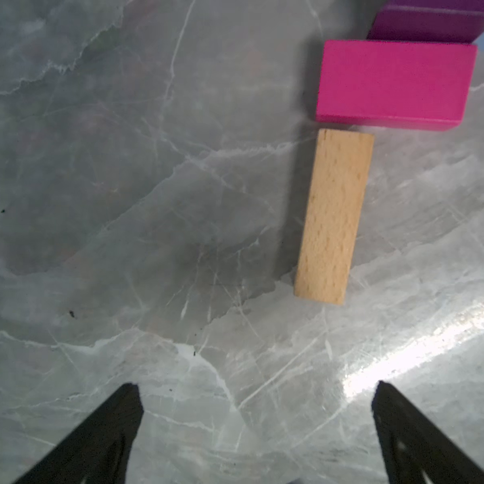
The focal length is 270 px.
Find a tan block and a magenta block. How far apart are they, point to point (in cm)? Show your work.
Tan block: pixel (332, 215), depth ≈ 12.8 cm
Magenta block: pixel (393, 82), depth ≈ 11.5 cm
Offset in the image plane ≈ 5.7 cm
Depth offset = 12.8 − 11.5 = 1.3 cm
Straight-line distance = √(offset in the image plane² + depth offset²) = √(5.7² + 1.3²) = 5.8 cm
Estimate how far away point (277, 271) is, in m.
0.150
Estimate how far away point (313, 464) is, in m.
0.164
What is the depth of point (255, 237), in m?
0.150
